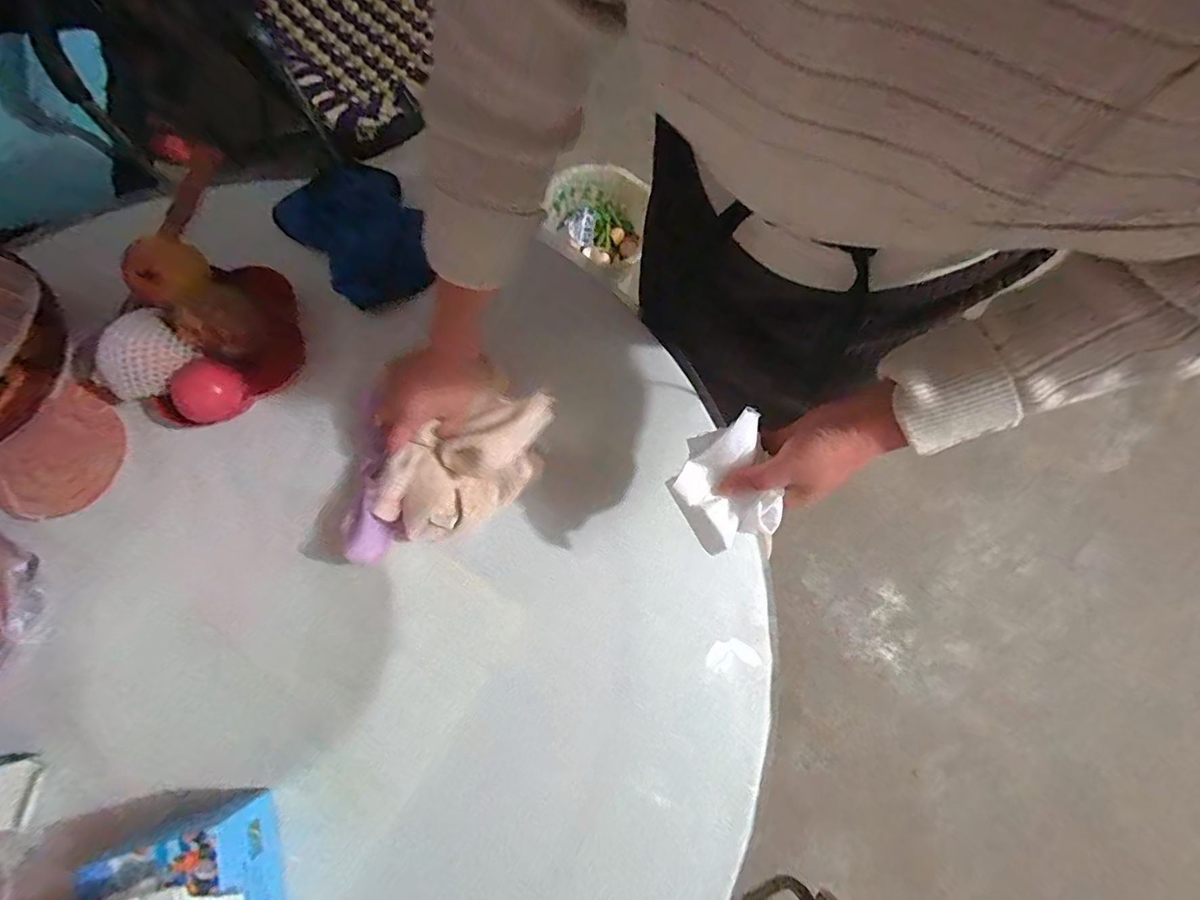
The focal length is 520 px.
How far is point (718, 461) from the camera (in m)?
0.43
